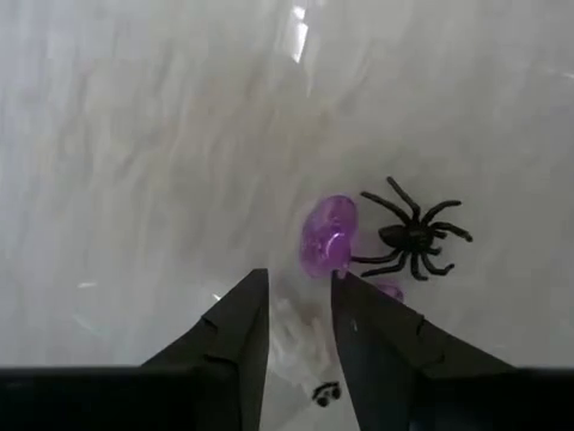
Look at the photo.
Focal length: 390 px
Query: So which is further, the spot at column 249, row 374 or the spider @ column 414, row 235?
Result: The spider @ column 414, row 235 lies farther out.
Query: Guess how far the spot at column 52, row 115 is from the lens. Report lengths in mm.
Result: That's 96 mm.
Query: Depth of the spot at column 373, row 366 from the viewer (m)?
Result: Approximately 0.076 m.
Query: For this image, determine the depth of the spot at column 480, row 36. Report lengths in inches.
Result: The spot at column 480, row 36 sits about 4.1 in away.
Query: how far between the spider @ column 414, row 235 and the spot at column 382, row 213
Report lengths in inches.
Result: They're about 0.4 in apart.
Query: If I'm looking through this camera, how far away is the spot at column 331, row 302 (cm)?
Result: I'd estimate 10.9 cm.
